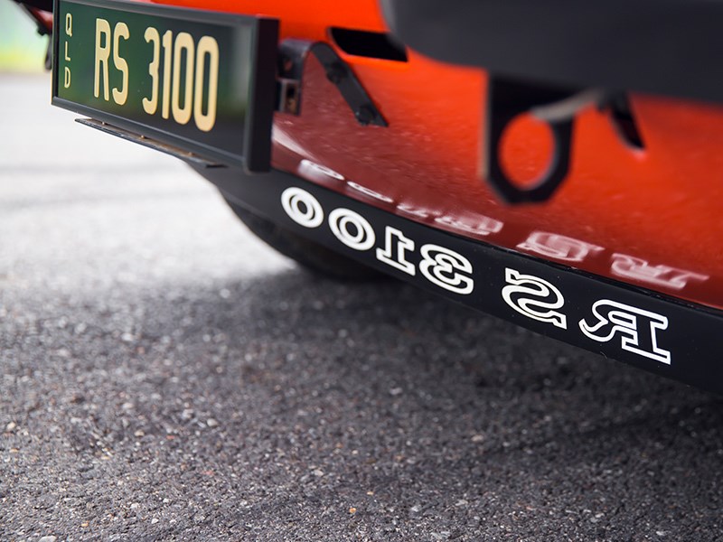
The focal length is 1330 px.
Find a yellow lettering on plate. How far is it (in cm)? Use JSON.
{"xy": [102, 57], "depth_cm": 122.5}
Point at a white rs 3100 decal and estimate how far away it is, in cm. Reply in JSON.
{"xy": [463, 276], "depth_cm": 118.0}
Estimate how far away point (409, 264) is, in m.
1.217
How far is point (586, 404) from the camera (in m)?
1.429
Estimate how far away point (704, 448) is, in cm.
132.5
